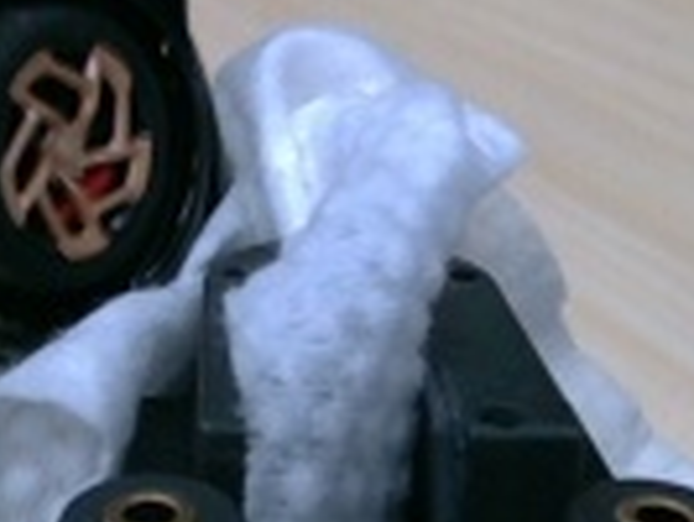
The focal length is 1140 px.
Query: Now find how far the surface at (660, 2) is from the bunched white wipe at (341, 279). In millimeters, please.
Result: 278mm.
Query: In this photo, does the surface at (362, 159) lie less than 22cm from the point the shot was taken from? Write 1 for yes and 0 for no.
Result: 1
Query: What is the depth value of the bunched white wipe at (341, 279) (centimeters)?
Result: 8.8cm.
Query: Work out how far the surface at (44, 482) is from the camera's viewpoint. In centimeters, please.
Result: 9.0cm.
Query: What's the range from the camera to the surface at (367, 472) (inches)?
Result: 3.3in.
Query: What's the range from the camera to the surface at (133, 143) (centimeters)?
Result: 11.3cm.
